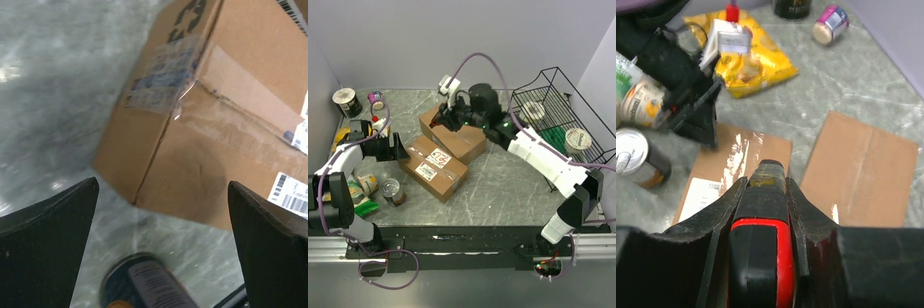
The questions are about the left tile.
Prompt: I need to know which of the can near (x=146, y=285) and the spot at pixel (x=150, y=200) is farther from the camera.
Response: can near (x=146, y=285)

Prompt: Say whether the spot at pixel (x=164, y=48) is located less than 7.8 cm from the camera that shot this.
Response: Nope.

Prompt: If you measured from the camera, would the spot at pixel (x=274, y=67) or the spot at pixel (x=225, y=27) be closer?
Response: spot at pixel (x=225, y=27)

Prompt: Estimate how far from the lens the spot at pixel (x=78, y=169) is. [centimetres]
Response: 20.9

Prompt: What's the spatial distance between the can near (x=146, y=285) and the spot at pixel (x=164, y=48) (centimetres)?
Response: 18.5

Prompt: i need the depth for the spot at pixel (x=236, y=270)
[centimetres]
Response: 33.1

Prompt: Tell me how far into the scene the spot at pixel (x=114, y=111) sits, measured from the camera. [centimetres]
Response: 20.8

